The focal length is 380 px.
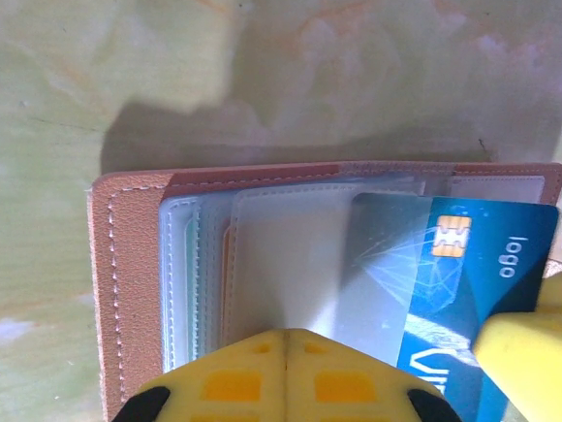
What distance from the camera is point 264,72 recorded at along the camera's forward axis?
0.271 feet

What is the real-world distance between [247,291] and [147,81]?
0.05 m

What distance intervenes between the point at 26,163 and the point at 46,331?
3.4cm

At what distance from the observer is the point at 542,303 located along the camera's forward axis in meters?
0.11

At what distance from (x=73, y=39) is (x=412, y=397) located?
0.08 meters

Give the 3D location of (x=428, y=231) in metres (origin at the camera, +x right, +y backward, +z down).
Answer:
(0.039, -0.101, 0.005)

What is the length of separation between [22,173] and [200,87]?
0.04 metres

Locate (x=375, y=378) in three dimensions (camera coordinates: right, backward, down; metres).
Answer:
(0.017, -0.068, 0.030)

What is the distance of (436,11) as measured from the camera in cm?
10.3

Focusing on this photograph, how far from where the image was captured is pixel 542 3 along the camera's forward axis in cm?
12.6

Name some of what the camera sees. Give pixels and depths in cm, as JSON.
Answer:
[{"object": "open card holder", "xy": [132, 266], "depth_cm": 7.5}]

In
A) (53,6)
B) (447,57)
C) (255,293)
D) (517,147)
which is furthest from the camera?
(517,147)

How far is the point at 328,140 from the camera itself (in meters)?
0.10

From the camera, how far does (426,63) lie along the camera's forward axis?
0.352 feet

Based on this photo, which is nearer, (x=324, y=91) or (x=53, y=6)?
(x=53, y=6)

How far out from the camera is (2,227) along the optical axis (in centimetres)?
6.7

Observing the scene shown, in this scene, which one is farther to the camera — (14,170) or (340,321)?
(340,321)

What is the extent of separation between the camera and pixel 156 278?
0.256ft
